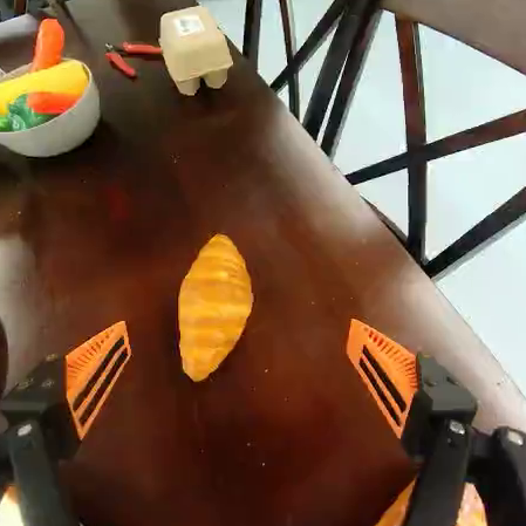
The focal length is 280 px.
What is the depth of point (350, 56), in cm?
46.2
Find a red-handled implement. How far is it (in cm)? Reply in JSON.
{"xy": [134, 52], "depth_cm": 51.3}
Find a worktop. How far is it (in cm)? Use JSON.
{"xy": [145, 202], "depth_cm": 35.5}
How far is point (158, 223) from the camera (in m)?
0.34
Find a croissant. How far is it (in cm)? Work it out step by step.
Position in the image: (217, 307)
Endpoints: (186, 373), (236, 248)
Apparent size = sqrt((236 - 186)^2 + (373 - 248)^2) = 135 px
Real size ≈ 12.5 cm
Depth = focal length * real size / apparent size = 280 * 12.5 / 135 = 25.9 cm
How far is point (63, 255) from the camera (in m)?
0.33
